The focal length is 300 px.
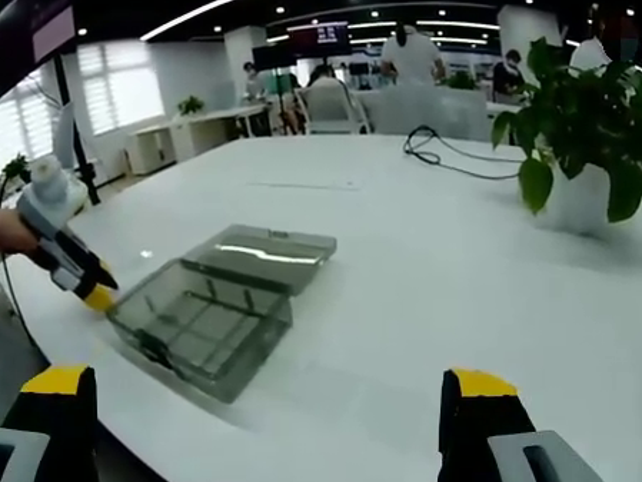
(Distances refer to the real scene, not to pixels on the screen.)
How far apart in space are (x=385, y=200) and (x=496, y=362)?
0.376m

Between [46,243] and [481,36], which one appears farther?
[481,36]

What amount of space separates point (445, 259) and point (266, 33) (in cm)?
643.4

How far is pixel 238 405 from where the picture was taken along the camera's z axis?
8.36 inches

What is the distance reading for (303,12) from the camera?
4.556m

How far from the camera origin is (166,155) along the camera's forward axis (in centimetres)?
431.8

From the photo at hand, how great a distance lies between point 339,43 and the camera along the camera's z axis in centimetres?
237.3

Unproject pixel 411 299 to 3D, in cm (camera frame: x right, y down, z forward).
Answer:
(9.9, 6.3, 31.5)

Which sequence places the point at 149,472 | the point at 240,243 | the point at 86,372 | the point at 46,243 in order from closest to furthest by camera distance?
the point at 86,372
the point at 149,472
the point at 46,243
the point at 240,243

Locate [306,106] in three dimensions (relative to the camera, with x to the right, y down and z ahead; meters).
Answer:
(-0.084, -1.043, 2.193)

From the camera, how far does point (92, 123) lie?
3.520 m

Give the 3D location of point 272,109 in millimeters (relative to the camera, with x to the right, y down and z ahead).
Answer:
(-639, -1865, 3961)

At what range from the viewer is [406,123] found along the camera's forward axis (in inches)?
44.51

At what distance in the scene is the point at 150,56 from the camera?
4118mm

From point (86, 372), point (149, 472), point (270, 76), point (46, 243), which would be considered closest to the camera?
point (86, 372)

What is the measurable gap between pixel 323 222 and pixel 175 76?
5.843 metres

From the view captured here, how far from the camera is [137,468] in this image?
6.26 inches

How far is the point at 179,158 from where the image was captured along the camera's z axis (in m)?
3.723

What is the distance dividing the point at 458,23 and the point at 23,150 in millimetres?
7808

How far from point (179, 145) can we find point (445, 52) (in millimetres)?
5241

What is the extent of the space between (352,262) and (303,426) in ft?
0.741

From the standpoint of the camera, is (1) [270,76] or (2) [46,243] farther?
(1) [270,76]

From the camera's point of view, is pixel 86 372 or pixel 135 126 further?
pixel 135 126
